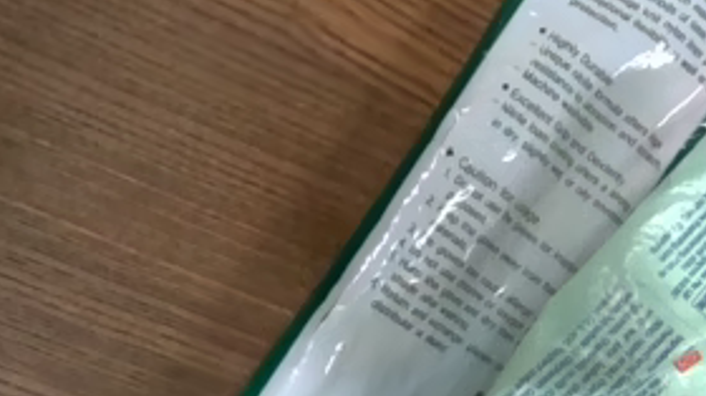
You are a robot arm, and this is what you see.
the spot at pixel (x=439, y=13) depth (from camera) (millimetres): 193
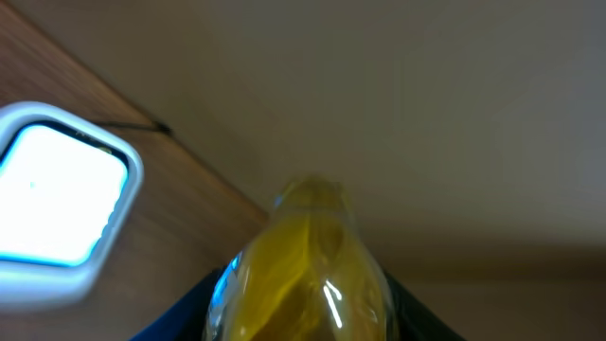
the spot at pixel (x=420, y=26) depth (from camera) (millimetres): 217
